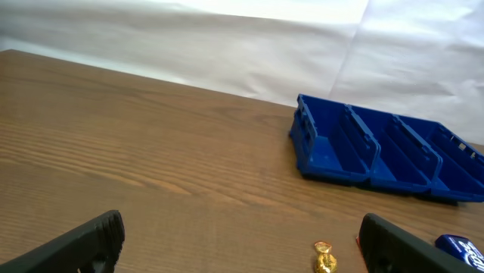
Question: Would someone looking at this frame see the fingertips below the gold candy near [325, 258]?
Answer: no

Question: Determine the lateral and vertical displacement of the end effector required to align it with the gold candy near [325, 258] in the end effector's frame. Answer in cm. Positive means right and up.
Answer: (8.8, -15.7)

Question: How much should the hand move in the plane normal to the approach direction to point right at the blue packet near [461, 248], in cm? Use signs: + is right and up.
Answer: (26.4, -17.8)

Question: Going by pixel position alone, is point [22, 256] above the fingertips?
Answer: no

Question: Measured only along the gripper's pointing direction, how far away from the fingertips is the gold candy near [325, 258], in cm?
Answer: 10.9

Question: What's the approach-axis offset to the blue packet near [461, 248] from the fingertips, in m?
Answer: 0.151

